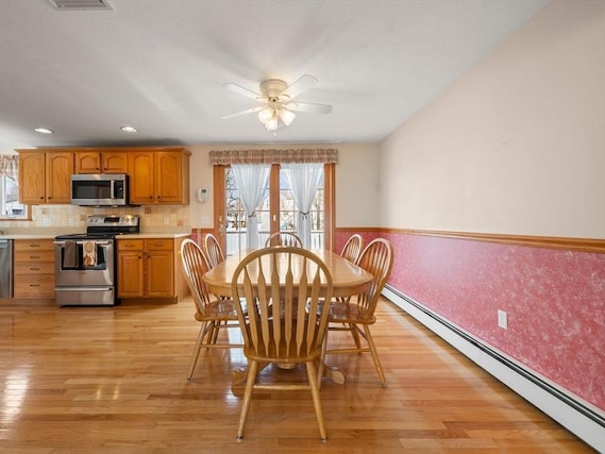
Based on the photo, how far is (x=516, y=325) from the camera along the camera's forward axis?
189cm

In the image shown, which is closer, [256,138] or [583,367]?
[583,367]

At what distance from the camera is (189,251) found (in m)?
2.10

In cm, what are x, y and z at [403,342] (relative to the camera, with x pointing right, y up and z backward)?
(83, -97, -258)

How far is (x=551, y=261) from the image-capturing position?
1657 millimetres

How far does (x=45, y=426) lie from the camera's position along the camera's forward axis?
147 cm

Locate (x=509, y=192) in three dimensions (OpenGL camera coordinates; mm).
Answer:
(1281, 211, -1963)

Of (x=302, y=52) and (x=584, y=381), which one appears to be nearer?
(x=584, y=381)

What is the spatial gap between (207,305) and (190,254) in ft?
1.24

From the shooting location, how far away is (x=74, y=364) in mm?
2112

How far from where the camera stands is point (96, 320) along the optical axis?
3.07 metres

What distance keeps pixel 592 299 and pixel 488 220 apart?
2.66ft

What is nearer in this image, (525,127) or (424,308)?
(525,127)

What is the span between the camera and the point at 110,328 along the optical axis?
2.86 meters

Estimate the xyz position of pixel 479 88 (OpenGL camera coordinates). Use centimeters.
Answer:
(125, 99, -225)

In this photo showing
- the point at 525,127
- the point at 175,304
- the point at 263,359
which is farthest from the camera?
the point at 175,304

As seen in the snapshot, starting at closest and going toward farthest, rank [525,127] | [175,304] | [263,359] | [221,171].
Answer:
[263,359] < [525,127] < [175,304] < [221,171]

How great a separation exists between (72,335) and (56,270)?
1268mm

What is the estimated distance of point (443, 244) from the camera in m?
2.74

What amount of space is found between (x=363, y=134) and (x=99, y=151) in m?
3.45

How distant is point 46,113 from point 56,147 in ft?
4.81

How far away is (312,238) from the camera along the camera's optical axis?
449 cm

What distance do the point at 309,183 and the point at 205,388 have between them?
10.2 ft
